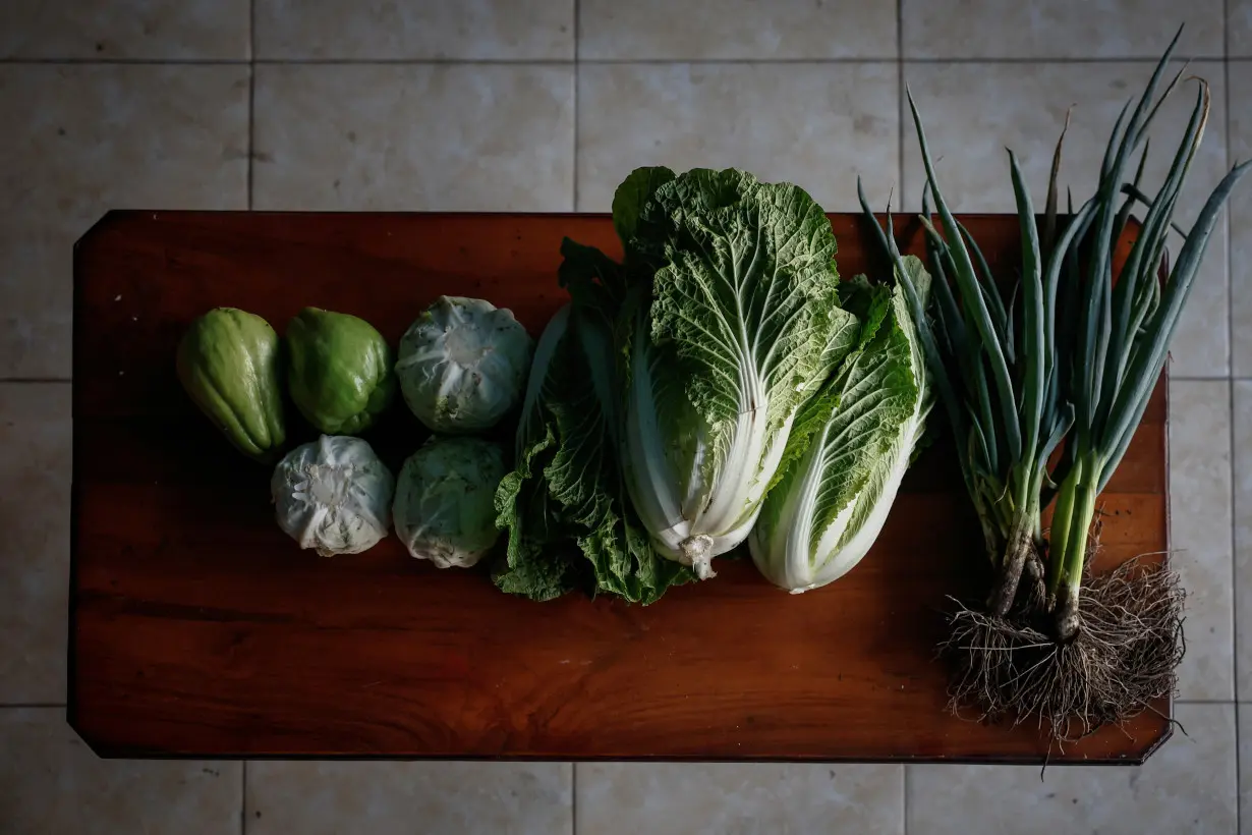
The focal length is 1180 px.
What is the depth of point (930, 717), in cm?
98.1
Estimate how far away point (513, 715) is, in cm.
97.9
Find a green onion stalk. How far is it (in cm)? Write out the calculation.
Location: (996, 367)
Opposite edges: (909, 97), (1011, 607)
Apparent span = √((1011 - 909)² + (607 - 97)²) = 520 px
Real span ≈ 42.1 cm
Distance = focal length × real span / apparent span = 1180 × 42.1 / 520 = 95.5 cm
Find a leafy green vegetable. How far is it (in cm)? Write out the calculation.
Location: (719, 349)
Opposite edges: (696, 571), (741, 173)
Apparent span = √((741 - 696)² + (571 - 173)²) = 401 px
Real span ≈ 29.4 cm
Distance = focal length × real span / apparent span = 1180 × 29.4 / 401 = 86.5 cm
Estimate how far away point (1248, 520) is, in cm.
135.4
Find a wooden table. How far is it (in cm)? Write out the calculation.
Location: (460, 639)
Opposite edges: (76, 467), (1165, 708)
Apparent span = √((1165 - 76)² + (708 - 467)²) = 1115 px
Real span ≈ 93.3 cm
Distance = focal length × real span / apparent span = 1180 × 93.3 / 1115 = 98.7 cm
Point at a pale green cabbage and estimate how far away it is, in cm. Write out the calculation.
Location: (462, 365)
Opposite edges: (428, 426), (496, 309)
Apparent span = √((496 - 428)² + (426 - 309)²) = 135 px
Real span ≈ 10.7 cm
Distance = focal length × real span / apparent span = 1180 × 10.7 / 135 = 93.5 cm
